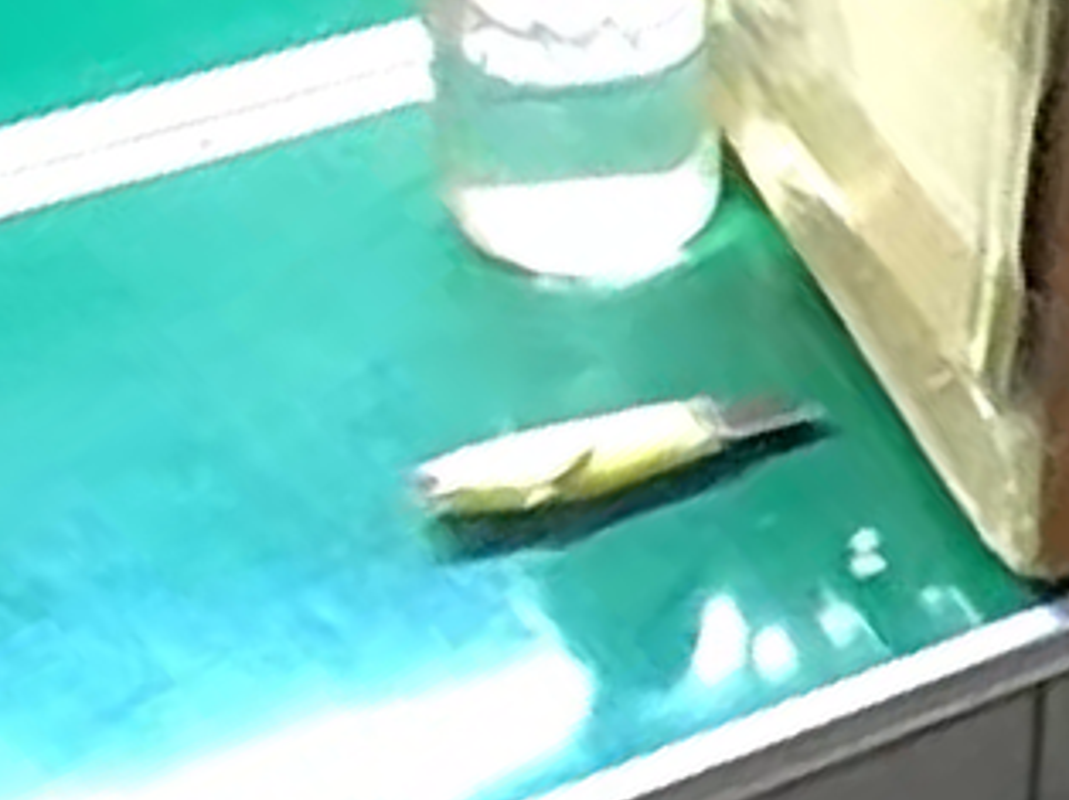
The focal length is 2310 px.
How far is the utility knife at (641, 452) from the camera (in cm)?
62.9
